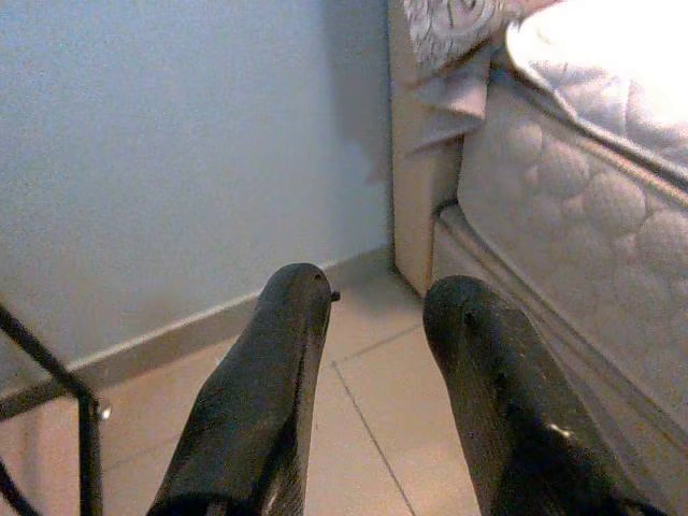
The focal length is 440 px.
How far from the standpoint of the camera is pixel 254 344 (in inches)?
2.66

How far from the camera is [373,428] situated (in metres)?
0.80

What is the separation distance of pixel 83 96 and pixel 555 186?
61.0 centimetres

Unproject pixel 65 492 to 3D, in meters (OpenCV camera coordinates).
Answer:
(-0.466, 0.396, 0.735)

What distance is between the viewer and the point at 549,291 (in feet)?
2.03

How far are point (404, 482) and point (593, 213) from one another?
530mm

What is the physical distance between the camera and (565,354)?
2.097ft

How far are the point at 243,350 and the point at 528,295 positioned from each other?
2.199ft

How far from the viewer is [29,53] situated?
1.713 feet

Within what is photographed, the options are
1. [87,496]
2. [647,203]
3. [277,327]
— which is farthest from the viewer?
[87,496]

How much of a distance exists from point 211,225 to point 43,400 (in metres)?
0.48

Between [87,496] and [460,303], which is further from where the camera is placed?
[87,496]

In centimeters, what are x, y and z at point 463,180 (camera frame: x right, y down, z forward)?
(19.4, -12.2, 71.1)

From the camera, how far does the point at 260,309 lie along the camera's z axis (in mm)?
80

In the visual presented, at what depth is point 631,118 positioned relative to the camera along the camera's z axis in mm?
437

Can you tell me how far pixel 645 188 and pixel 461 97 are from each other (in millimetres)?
242

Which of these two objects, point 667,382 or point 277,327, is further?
point 667,382

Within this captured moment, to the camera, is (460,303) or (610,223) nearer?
(460,303)

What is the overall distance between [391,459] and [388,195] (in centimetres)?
49.9

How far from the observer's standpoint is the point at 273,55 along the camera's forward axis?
2.103ft

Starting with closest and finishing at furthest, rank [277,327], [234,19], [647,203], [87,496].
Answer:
[277,327] < [647,203] < [234,19] < [87,496]

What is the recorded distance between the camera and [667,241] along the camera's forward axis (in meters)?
0.43

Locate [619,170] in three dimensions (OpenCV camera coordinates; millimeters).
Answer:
(284, -88, 450)
